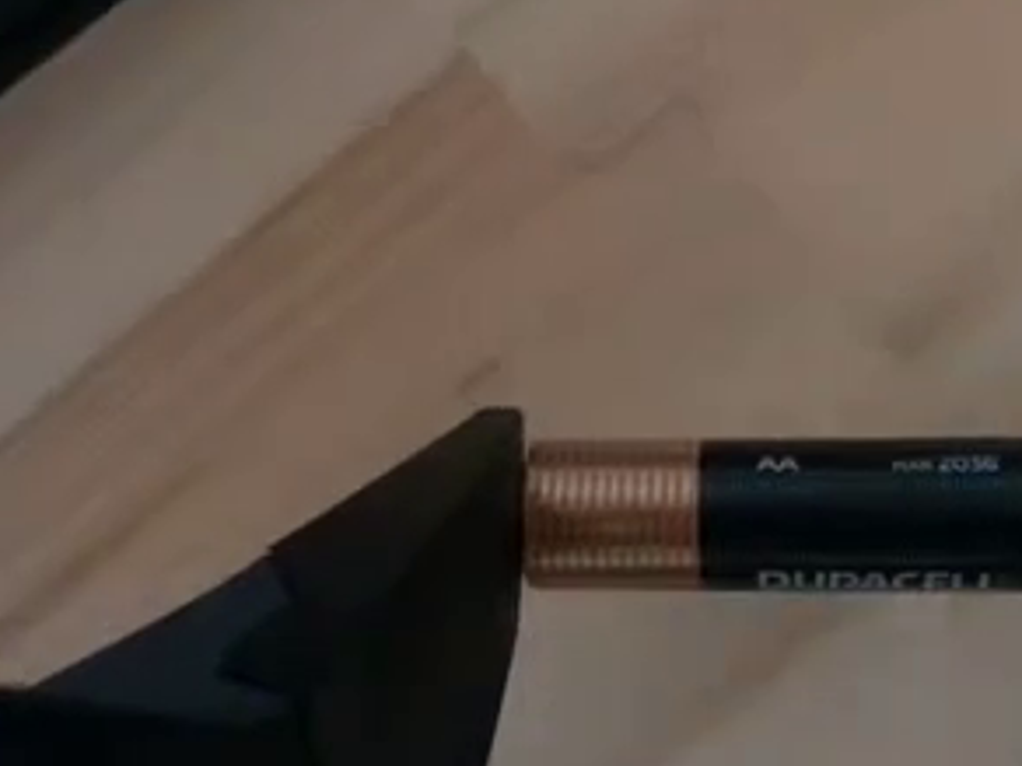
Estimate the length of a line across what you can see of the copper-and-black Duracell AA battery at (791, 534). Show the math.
Real size ≈ 1.3 cm
Opposite edges: (791, 442), (791, 589)
Size in pixels = 589 - 442 = 147 px
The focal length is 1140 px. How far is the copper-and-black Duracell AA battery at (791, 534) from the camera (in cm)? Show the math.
Depth = focal length * real size / size in pixels = 1140 * 1.3 / 147 = 10.1 cm
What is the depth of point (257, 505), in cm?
15.5
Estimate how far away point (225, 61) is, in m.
0.161
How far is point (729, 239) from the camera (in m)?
0.152
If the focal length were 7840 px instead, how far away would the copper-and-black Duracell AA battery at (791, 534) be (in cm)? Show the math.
Depth = focal length * real size / size in pixels = 7840 * 1.3 / 147 = 69.3 cm
